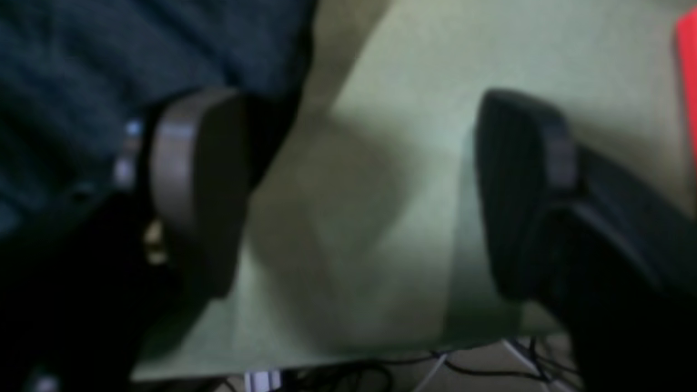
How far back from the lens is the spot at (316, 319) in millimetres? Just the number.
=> 119
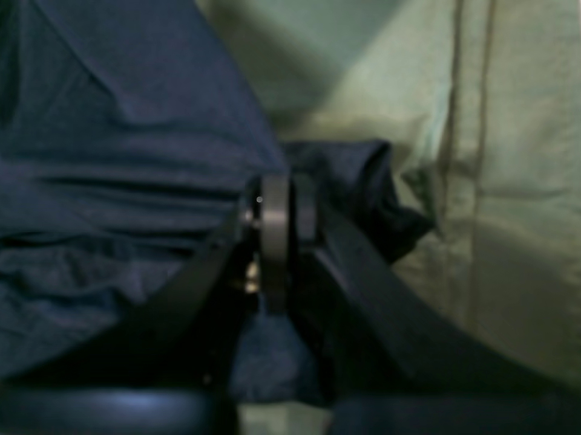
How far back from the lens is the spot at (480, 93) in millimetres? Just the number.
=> 147
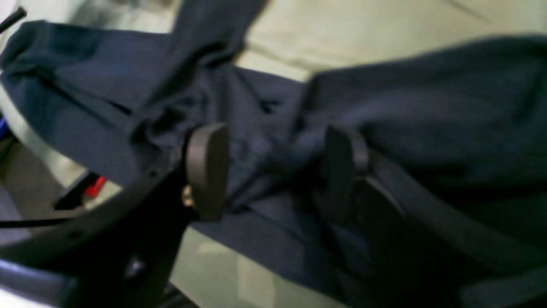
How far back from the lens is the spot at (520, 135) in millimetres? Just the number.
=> 110
